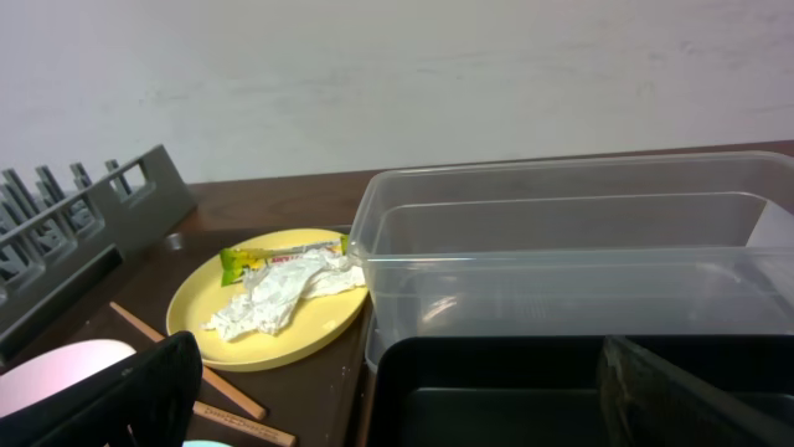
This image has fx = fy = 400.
(1) Is moving up or moving down in the wrist cam view what aims the gripper at the chopstick near (x=221, y=385)?
1) down
2) up
Solution: 1
(2) Which side of the fingers is the chopstick near (x=221, y=385) on, and how far over?
1) right: 13 cm
2) left: 13 cm
Solution: 2
(3) Report the distance the chopstick near (x=221, y=385) lies ahead of the fingertips along the gripper's heading.
1) 22 cm
2) 15 cm
3) 10 cm
4) 6 cm
Solution: 2
